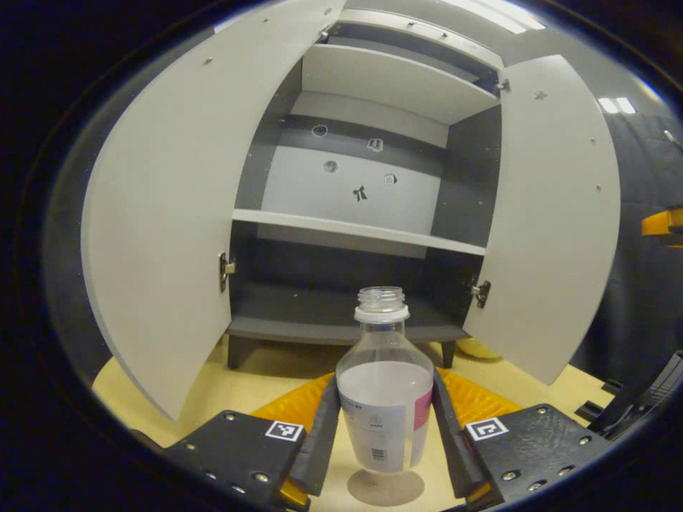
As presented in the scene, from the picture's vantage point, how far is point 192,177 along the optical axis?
0.618 ft

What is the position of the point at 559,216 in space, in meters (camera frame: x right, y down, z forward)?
(0.339, -0.076, 0.230)

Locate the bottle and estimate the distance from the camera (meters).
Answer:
(385,398), 0.097 meters

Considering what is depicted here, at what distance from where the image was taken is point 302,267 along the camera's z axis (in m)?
0.599

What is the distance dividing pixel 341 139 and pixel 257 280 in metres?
0.496

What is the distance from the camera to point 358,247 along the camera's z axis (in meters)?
0.611

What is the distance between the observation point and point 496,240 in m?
0.381

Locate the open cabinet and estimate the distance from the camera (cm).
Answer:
[356, 227], 37.1 cm

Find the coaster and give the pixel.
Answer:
[385, 488]

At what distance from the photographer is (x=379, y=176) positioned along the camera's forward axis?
617 millimetres

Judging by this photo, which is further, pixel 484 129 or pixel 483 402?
pixel 484 129

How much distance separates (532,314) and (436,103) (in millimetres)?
666

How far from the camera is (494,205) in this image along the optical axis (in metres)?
0.399

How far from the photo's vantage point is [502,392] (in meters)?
0.296

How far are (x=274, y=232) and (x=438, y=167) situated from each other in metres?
0.546

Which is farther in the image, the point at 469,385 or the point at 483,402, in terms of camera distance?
the point at 469,385

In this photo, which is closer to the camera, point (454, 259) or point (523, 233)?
point (523, 233)

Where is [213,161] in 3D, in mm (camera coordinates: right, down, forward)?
(-162, -128, 224)

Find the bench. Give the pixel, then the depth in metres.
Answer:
[264,373], 0.351 metres

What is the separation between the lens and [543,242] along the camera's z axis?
263 millimetres

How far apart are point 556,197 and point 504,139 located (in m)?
0.232
